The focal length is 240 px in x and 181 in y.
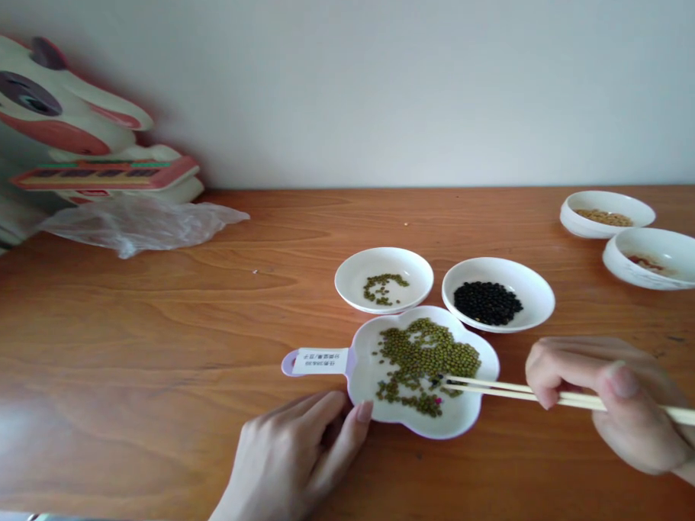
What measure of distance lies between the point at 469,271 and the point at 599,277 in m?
0.20

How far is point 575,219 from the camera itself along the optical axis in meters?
0.29

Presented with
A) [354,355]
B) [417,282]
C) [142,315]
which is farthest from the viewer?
[142,315]

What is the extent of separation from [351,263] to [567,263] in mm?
319

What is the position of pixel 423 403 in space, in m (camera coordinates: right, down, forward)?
(0.074, 0.184, 0.216)

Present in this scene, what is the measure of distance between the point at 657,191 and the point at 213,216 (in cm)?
81.5

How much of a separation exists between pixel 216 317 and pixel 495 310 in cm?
36.0

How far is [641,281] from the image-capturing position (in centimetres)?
21.8

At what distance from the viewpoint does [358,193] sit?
51.6cm

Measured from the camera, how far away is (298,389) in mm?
262

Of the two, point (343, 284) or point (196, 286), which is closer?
point (343, 284)

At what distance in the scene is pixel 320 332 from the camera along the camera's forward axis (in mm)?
307

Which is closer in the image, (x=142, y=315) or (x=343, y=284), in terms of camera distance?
(x=343, y=284)

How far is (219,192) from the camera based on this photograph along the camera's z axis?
23.53 inches

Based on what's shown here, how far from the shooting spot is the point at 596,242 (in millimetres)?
306

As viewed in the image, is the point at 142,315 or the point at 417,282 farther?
the point at 142,315

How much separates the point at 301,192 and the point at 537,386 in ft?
1.85

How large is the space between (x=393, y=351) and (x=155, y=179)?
53.2 centimetres

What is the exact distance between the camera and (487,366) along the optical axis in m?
0.21

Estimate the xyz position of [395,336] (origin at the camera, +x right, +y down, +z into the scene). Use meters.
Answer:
(0.057, 0.118, 0.270)

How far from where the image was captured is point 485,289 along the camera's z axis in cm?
27.8

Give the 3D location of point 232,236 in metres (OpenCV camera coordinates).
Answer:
(-0.196, -0.057, 0.475)

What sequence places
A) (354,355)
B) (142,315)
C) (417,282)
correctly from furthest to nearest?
(142,315) > (417,282) > (354,355)
